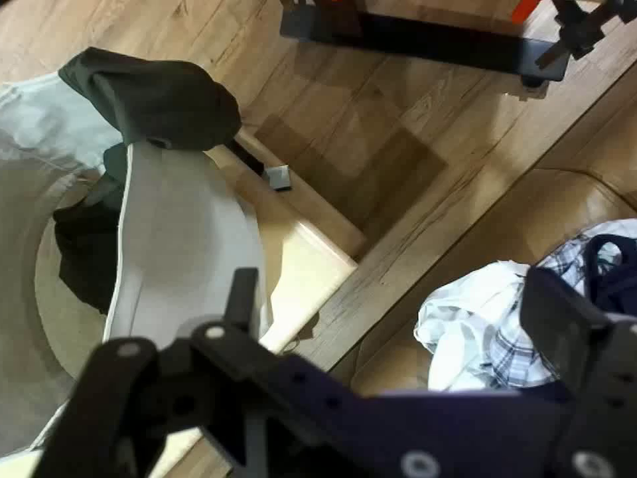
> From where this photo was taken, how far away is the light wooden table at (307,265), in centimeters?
89.4 cm
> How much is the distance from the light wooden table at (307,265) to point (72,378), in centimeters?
52.0 cm
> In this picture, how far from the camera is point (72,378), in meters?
0.944 m
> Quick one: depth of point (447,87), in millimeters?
1262 mm
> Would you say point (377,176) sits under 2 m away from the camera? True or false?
true
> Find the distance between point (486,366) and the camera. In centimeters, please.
76.4 cm
